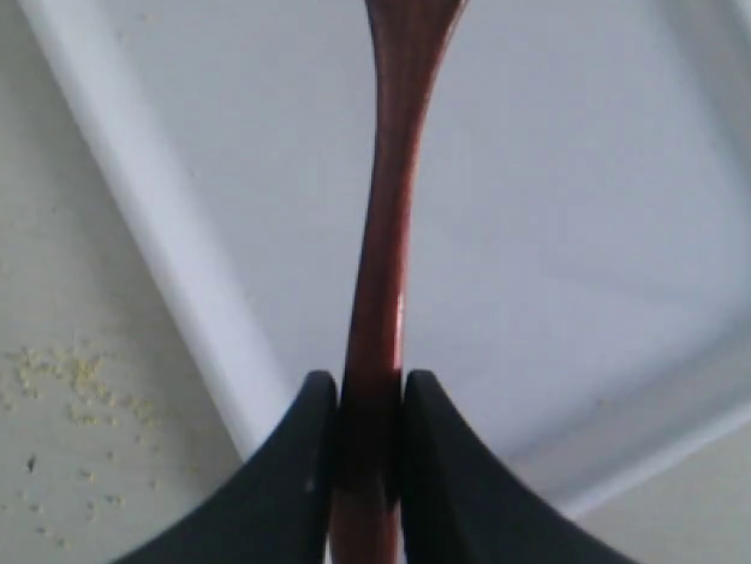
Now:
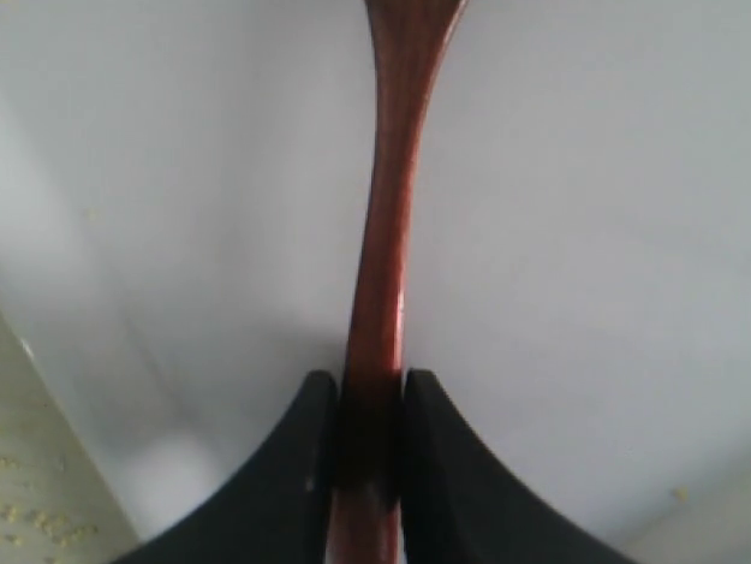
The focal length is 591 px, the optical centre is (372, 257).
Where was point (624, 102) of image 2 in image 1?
[571, 128]
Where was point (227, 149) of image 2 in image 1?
[302, 138]
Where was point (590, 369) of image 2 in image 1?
[544, 309]
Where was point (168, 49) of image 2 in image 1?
[267, 68]
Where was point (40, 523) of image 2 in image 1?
[133, 407]
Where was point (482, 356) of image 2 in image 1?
[470, 296]
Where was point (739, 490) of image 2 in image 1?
[644, 401]
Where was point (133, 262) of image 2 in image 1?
[228, 213]
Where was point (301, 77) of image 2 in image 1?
[356, 94]
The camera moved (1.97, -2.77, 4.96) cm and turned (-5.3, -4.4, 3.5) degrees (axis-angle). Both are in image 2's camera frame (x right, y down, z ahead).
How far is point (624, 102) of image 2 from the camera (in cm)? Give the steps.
In image 1: (571, 128)
Lens distortion: small
Without the rotation = (571, 128) rotated by (5.3, 4.4, -3.5) degrees = (619, 50)
Disparity in y = 50 − 102 = -52 px
Pixels from centre = 50 − 257 = -207 px
Depth = (focal length × move down − pixels from centre × move ahead) / disparity = (591 × (-2.77) − (-207) × 4.96) / (-52) = (-1637.07 − (-1026.72)) / (-52) = -610.35 / (-52) = 11.7 cm
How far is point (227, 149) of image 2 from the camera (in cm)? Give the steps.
In image 1: (302, 138)
Lens distortion: small
Without the rotation = (302, 138) rotated by (5.3, 4.4, -3.5) degrees = (338, 84)
Disparity in x = 338 − 227 = 111 px
Pixels from centre = 338 − 372 = -34 px
Depth = (focal length × move right − pixels from centre × move ahead) / disparity = (591 × 1.97 − (-34) × 4.96) / 111 = (1164.27 − (-168.64)) / 111 = 1332.91 / 111 = 12.0 cm
